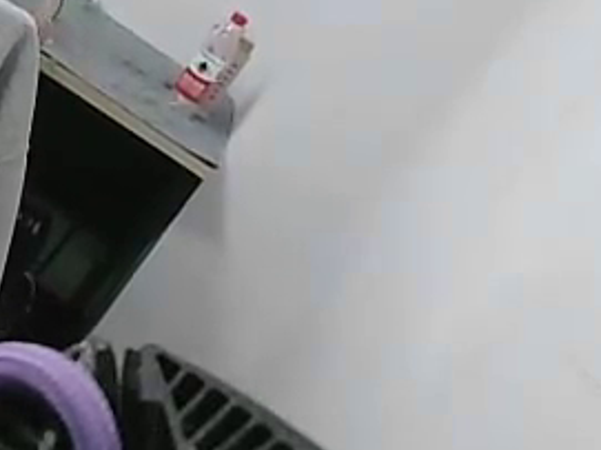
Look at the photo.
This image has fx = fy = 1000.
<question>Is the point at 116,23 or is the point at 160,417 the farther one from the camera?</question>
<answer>The point at 116,23.</answer>
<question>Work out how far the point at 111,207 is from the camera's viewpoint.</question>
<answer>1.88 m.</answer>
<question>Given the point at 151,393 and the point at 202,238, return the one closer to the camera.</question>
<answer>The point at 151,393.</answer>
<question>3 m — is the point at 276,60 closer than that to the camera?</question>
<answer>Yes.</answer>
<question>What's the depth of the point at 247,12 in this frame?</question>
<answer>2.03 m.</answer>
